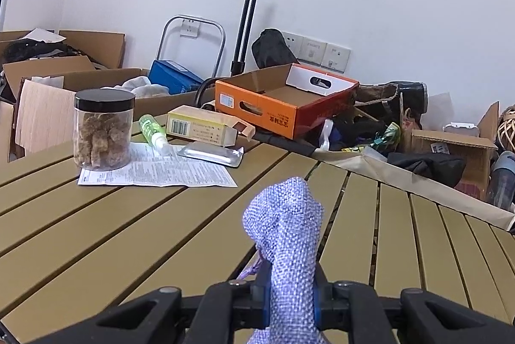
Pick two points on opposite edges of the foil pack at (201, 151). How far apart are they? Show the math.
Physical span ≈ 9.8 cm
Edges: (180, 148), (241, 159)
Span in the image = sqrt((241 - 180)^2 + (159 - 148)^2) = 62 px
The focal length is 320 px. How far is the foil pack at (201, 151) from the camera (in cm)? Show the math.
Depth = focal length * physical span / span in the image = 320 * 9.8 / 62 = 50.6 cm
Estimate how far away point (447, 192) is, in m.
0.58
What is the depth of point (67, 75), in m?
0.84
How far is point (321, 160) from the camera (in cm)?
63.7
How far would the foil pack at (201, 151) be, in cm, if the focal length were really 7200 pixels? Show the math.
Depth = focal length * physical span / span in the image = 7200 * 9.8 / 62 = 1138.1 cm
